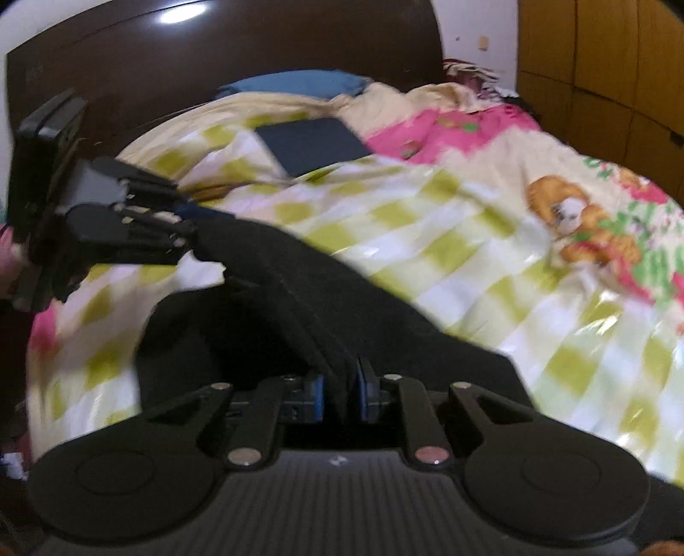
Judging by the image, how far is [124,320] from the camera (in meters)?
0.335

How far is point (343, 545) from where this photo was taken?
0.034 m

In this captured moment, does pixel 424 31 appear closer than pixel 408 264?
No

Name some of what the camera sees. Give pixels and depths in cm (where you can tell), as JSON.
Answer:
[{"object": "dark headboard", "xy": [214, 55], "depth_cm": 63.5}, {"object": "blue pillow", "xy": [295, 84], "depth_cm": 64.1}, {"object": "pants", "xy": [299, 291]}]

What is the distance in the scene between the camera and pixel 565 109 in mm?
1359

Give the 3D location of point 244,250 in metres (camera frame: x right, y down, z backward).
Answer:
(-0.050, -0.020, -0.167)

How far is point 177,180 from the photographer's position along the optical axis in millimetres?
530

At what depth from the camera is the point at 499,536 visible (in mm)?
33

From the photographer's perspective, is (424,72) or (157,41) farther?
(424,72)

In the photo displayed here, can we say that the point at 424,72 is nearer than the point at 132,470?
No

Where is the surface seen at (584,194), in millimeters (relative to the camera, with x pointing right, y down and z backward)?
(481, -181, -463)

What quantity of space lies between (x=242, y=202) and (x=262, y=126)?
0.738 feet

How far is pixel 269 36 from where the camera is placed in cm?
68.4

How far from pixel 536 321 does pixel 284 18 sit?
98.0cm

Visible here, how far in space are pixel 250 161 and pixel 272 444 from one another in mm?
565

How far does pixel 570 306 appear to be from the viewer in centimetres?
32.5

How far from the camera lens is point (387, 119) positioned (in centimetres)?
70.7

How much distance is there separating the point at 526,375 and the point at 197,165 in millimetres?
593
